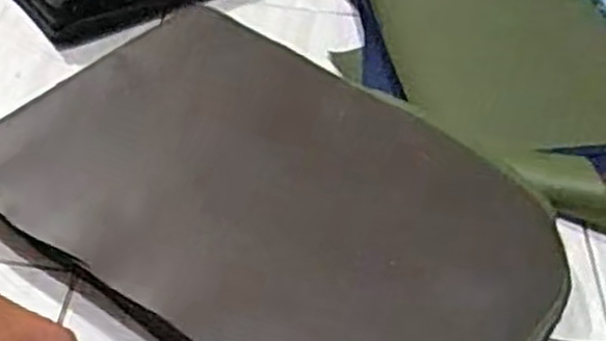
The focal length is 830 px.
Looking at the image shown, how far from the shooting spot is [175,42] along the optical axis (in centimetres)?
77.5

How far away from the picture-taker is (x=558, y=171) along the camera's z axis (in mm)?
716

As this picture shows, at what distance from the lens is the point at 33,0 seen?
2.708ft

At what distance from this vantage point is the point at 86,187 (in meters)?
0.632

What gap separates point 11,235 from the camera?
0.613m

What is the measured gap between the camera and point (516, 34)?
0.941 metres

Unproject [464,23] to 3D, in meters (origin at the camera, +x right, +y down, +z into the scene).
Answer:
(0.181, -0.167, 0.954)

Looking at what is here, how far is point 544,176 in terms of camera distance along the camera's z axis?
28.02 inches

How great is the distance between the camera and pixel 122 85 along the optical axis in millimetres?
728

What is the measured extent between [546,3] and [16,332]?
69.5cm

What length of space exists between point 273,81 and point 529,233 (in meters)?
0.257

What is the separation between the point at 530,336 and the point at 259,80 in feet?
1.056

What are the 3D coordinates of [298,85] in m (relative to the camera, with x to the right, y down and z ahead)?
(-0.004, -0.077, 0.750)

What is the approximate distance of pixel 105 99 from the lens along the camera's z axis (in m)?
0.709

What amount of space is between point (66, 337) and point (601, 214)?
0.441 metres

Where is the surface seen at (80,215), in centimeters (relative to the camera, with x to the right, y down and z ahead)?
(-16.6, 3.4, 60.6)
